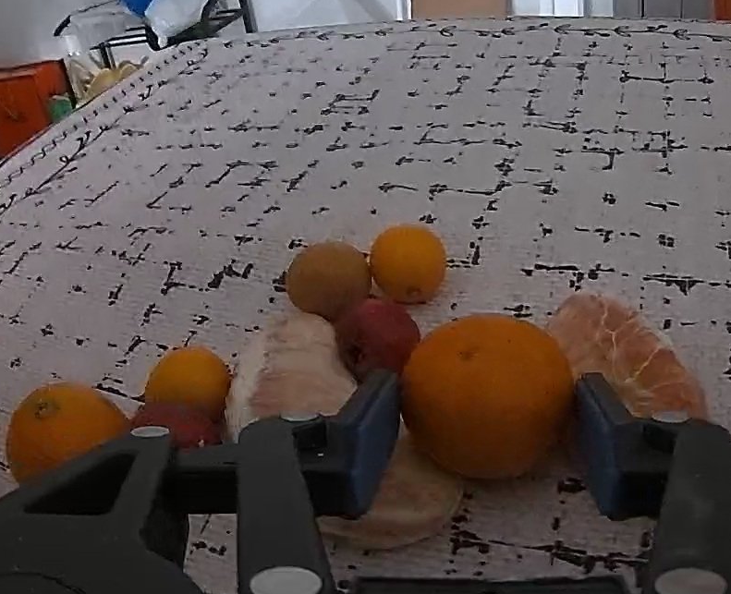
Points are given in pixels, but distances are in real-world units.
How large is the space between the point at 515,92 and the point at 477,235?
0.417 ft

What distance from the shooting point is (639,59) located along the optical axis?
0.341 meters

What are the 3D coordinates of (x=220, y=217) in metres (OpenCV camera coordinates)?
(-0.062, -0.032, 0.286)

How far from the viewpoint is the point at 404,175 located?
28.5cm

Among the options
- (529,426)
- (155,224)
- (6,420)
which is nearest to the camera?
(529,426)

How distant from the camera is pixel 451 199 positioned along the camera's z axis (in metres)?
0.262

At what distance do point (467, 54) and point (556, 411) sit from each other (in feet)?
1.037

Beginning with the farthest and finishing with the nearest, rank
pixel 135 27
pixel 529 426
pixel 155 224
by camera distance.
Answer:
pixel 135 27
pixel 155 224
pixel 529 426

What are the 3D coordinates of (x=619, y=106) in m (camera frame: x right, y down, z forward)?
(0.120, -0.091, 0.305)

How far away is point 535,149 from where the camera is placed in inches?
11.11

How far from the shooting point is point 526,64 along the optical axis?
36.3 centimetres

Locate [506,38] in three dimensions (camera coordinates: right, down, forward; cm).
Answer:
(8.7, -16.5, 41.2)

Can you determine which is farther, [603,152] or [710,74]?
[710,74]

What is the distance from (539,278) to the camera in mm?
221

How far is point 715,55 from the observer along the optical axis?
0.339m

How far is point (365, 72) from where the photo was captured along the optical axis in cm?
40.1

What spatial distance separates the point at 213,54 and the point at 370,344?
1.231 feet

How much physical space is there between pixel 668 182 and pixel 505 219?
6.7 cm

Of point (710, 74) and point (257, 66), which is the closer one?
point (710, 74)

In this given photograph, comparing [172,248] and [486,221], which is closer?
[486,221]

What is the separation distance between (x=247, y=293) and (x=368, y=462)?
0.151m

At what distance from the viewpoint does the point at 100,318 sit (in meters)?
0.251

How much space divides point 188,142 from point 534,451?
11.40 inches
